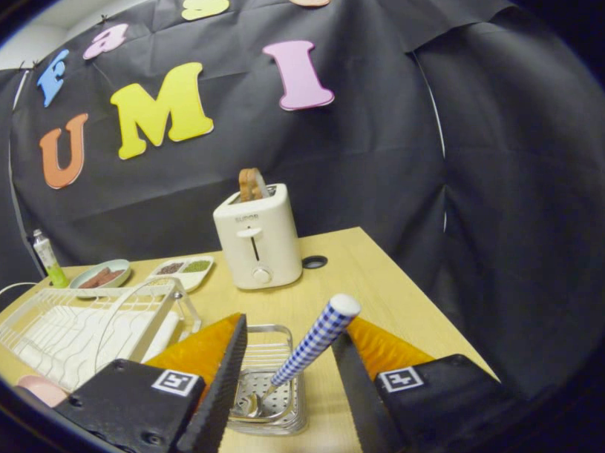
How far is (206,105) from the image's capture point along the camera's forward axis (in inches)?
22.91

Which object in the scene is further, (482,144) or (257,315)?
(482,144)

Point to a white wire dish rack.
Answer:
(82, 327)

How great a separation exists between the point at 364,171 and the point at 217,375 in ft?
2.33

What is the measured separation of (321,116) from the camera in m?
0.63

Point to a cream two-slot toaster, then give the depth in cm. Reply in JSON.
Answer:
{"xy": [258, 241], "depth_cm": 35.6}

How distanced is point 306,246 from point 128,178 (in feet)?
2.01

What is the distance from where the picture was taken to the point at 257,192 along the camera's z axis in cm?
41.7

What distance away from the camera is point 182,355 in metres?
0.08

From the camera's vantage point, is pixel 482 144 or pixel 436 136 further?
pixel 436 136

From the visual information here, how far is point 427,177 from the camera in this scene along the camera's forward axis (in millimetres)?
695

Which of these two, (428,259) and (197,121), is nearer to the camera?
(197,121)

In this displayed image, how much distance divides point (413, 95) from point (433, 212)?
0.47m

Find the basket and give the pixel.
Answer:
(271,385)

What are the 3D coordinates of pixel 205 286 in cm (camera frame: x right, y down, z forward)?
(-18.6, 13.6, 42.7)

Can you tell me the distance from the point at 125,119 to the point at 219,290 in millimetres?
697

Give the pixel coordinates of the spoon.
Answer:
[311,344]

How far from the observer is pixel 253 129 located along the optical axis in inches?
24.48

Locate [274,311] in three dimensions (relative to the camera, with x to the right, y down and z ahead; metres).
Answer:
(-0.040, 0.142, 0.328)

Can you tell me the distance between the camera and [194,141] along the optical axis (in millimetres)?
609

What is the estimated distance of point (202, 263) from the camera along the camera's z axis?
0.52 m

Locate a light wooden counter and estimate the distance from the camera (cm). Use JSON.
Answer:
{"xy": [378, 296], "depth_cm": 31.9}
